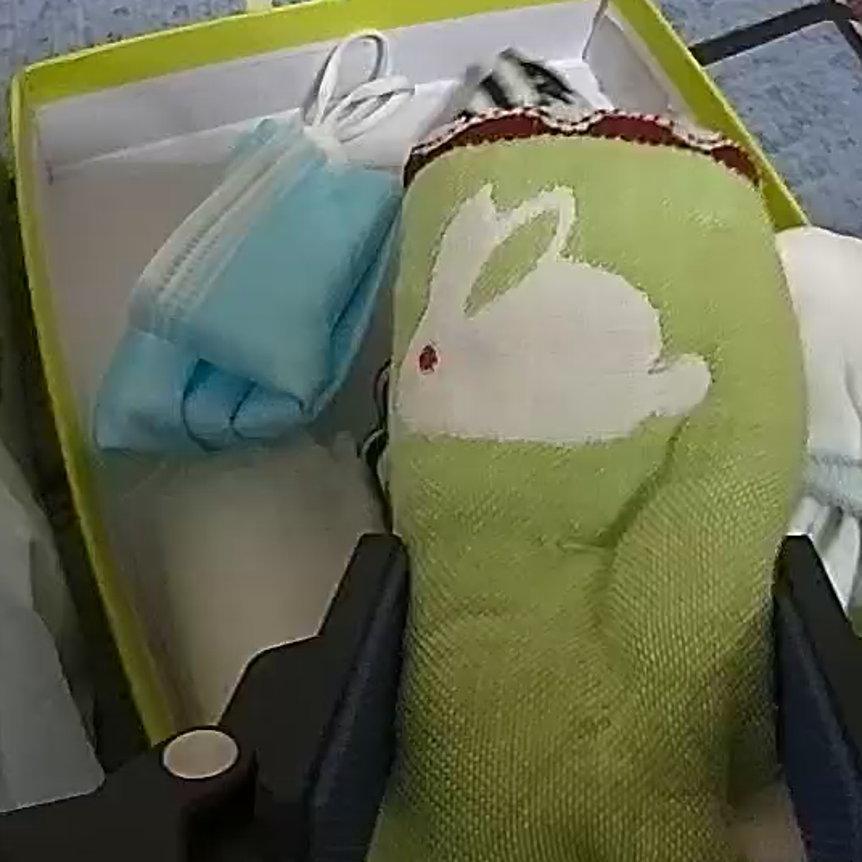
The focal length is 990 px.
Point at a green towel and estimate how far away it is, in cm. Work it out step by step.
Position in the image: (595, 449)
Edge pixels: (394, 523), (778, 544)
Apparent span = sqrt((778 - 394)^2 + (544 - 523)^2) = 385 px
Physical span ≈ 4.6 cm
Depth = focal length * physical span / apparent span = 990 * 4.6 / 385 = 11.8 cm
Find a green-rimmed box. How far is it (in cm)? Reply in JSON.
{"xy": [121, 129], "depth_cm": 20.8}
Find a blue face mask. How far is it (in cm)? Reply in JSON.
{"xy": [246, 317], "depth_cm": 14.5}
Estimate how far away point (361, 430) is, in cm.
16.0
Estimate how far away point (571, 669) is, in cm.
10.4
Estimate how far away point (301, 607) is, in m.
0.145
